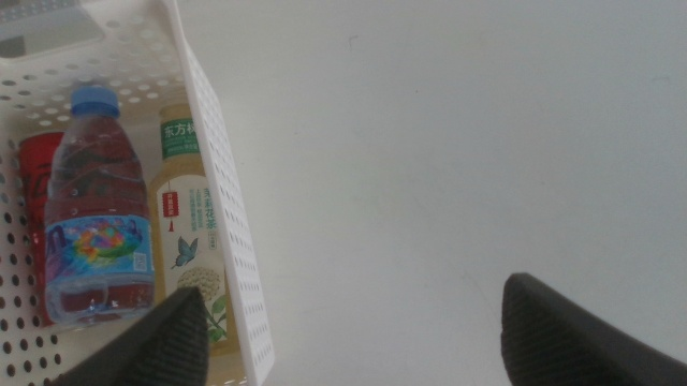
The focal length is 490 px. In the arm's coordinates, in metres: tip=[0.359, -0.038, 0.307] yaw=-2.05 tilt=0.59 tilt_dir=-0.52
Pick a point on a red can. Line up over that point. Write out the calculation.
Red can: pixel (39, 171)
Going straight down, the gripper lands at: (344, 310)
Error right in the image ≈ -0.217 m
Error up in the image ≈ 0.105 m
Image right, in the arm's axes = (cos(yaw), sin(yaw)) = (cos(-2.05), sin(-2.05)) = (-0.461, -0.887)
Image up, in the arm's axes = (-sin(yaw), cos(yaw)) = (0.887, -0.461)
Move = error right · image right + error up · image up = -0.217 · (-0.461, -0.887) + 0.105 · (0.887, -0.461) = (0.193, 0.144) m
New position = tip + move = (0.359, -0.038) + (0.193, 0.144) = (0.552, 0.106) m
Distance to move = √(0.193² + 0.144²) = 0.241 m
Lined up before the move (within 0.02 m)? 0.241 ≥ 0.02, so no
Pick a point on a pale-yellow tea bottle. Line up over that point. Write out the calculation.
Pale-yellow tea bottle: pixel (193, 236)
Going straight down, the gripper lands at: (344, 310)
Error right in the image ≈ -0.098 m
Error up in the image ≈ 0.050 m
Image right, in the arm's axes = (cos(yaw), sin(yaw)) = (cos(-2.05), sin(-2.05)) = (-0.461, -0.887)
Image up, in the arm's axes = (-sin(yaw), cos(yaw)) = (0.887, -0.461)
Move = error right · image right + error up · image up = -0.098 · (-0.461, -0.887) + 0.050 · (0.887, -0.461) = (0.090, 0.064) m
New position = tip + move = (0.359, -0.038) + (0.090, 0.064) = (0.449, 0.026) m
Distance to move = √(0.090² + 0.064²) = 0.110 m
Lined up before the move (within 0.02 m)? 0.110 ≥ 0.02, so no
